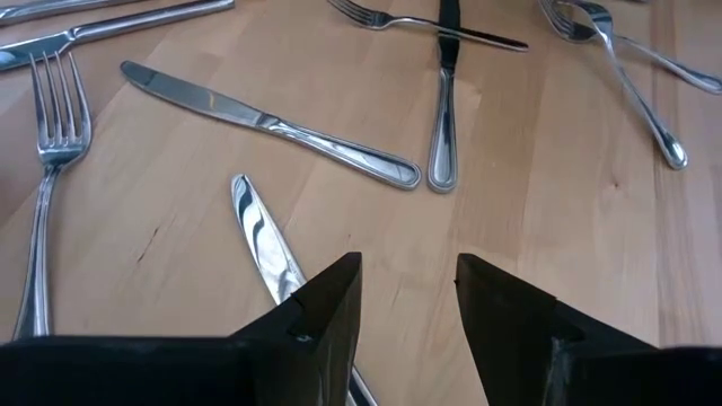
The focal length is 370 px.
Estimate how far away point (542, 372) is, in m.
0.057
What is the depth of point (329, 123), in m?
0.251
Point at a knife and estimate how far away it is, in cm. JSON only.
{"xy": [385, 167], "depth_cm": 23.9}
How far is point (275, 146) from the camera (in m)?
0.239
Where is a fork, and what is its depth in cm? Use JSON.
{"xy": [63, 144], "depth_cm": 21.7}
